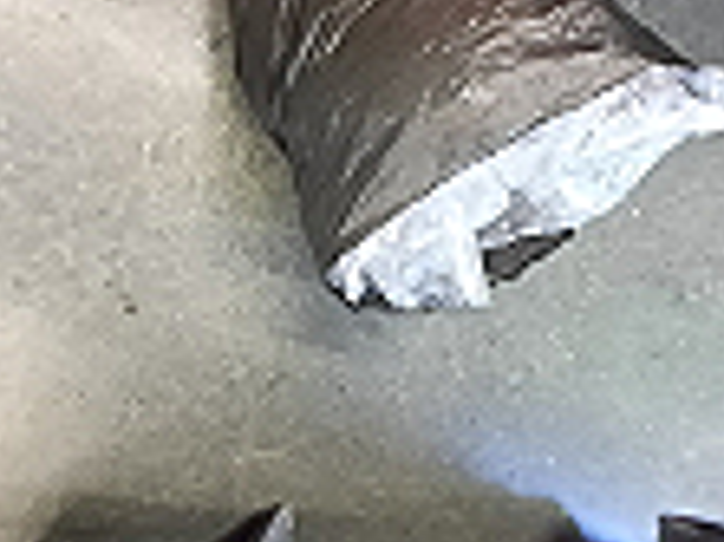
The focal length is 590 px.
Input: please estimate depth for pixel [414, 251]
Report lengths in millimetres. Return JSON.
Output: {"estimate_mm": 392}
Input: please estimate depth for pixel [48, 42]
Report lengths in millimetres. Return JSON.
Output: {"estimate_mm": 477}
Input: please estimate depth for pixel [179, 107]
Report lengths in millimetres. Return JSON.
Output: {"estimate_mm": 518}
Input: please estimate depth for pixel [114, 48]
Report lengths in millimetres. Return JSON.
Output: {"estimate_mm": 495}
Input: please estimate depth for pixel [88, 532]
Report lengths in millimetres. Return JSON.
Output: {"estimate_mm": 507}
